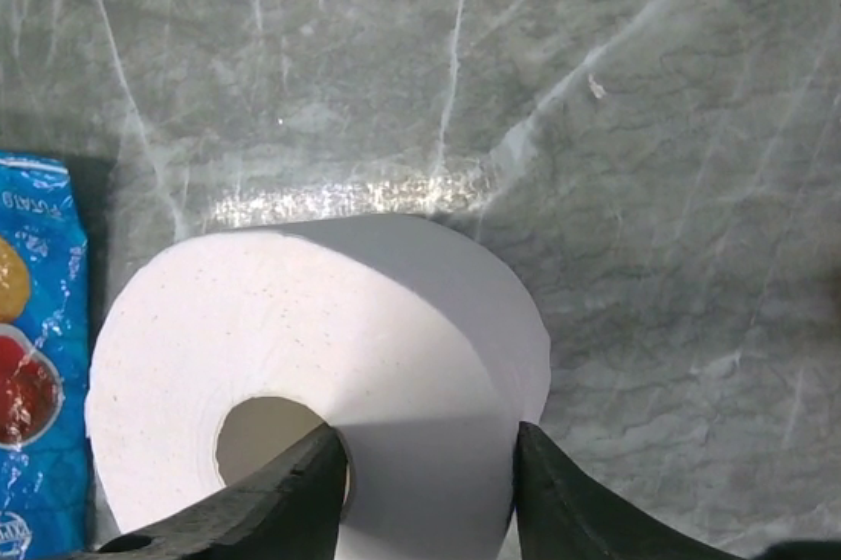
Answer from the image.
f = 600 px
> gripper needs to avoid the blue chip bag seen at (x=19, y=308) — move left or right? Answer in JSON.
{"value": "right"}
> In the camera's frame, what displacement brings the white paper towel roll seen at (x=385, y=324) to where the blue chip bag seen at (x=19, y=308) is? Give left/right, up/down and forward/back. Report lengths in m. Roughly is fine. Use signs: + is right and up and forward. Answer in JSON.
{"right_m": -0.17, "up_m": 0.02, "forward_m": 0.13}
